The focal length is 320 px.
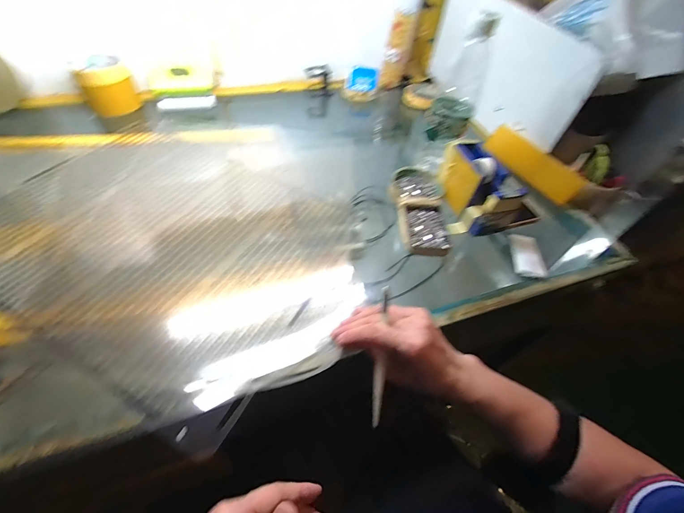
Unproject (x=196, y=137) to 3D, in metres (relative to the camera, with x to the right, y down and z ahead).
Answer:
(-0.251, -0.205, 0.547)

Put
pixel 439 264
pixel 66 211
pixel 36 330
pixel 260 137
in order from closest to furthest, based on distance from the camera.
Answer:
pixel 36 330
pixel 66 211
pixel 260 137
pixel 439 264

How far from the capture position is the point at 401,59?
77.6 centimetres

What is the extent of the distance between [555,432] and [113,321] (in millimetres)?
453

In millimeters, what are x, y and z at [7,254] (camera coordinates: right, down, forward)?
(-395, -2, 374)

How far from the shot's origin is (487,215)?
1.402 ft

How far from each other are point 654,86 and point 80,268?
2.817ft

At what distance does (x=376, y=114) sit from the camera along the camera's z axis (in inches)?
33.34

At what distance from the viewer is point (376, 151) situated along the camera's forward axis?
3.025ft

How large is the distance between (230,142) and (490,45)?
51.3 centimetres

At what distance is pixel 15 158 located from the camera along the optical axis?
0.475 meters

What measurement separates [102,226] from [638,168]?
38.35 inches

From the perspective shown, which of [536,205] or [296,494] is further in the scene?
[536,205]

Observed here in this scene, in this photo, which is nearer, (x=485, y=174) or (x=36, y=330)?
(x=36, y=330)

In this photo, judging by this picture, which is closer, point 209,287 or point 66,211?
point 209,287

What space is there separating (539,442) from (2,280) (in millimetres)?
593

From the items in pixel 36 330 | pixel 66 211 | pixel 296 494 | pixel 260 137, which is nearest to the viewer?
pixel 296 494

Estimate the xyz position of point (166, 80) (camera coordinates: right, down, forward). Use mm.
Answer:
(-333, -334, 602)

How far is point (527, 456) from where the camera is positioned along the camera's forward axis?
32.2cm

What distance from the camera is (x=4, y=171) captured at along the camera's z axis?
0.454m

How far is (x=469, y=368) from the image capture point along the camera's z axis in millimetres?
316

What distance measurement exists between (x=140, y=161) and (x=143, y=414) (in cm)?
38.1

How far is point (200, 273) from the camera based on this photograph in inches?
14.98
